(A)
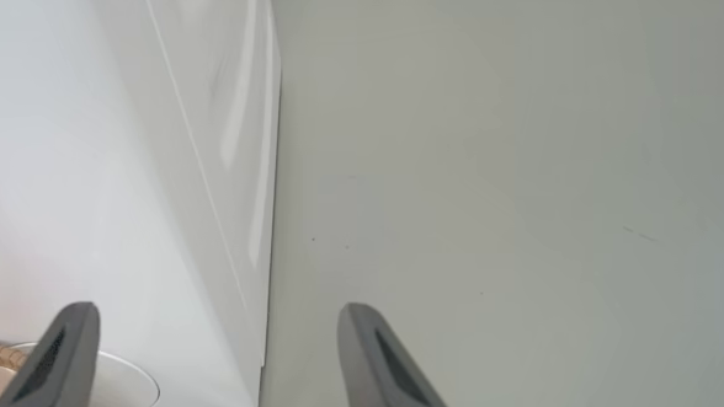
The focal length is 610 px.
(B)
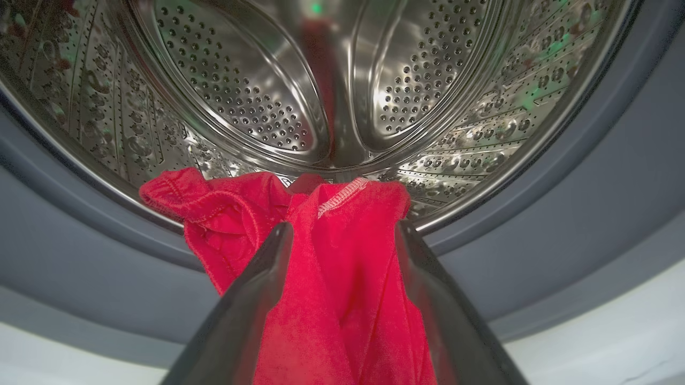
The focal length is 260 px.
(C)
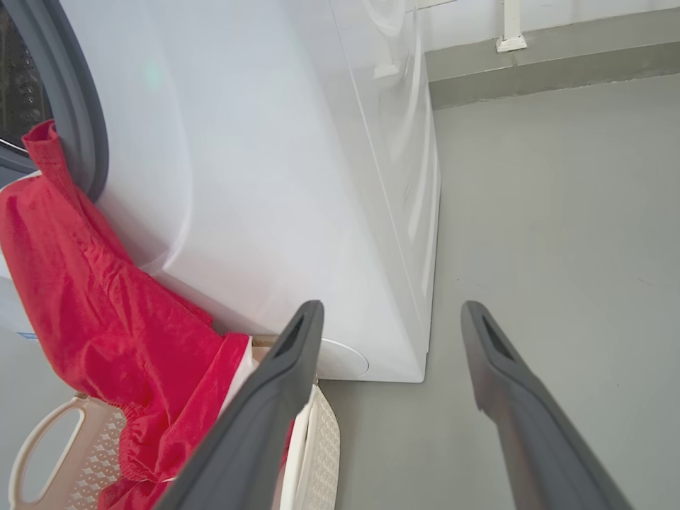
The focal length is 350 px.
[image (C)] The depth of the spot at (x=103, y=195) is 0.289 metres.
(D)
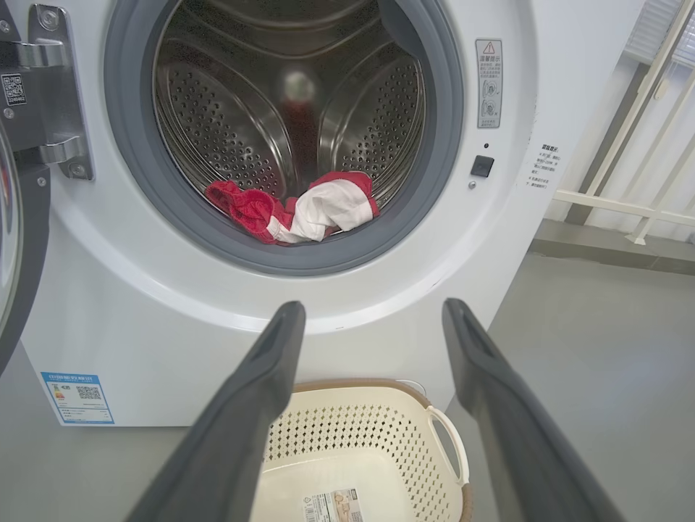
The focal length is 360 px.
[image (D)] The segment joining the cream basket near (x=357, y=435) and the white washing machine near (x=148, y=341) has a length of 0.325 metres.
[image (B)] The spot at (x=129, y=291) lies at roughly 0.150 metres from the camera.
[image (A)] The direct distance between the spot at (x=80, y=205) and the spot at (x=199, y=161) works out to 0.076 metres.
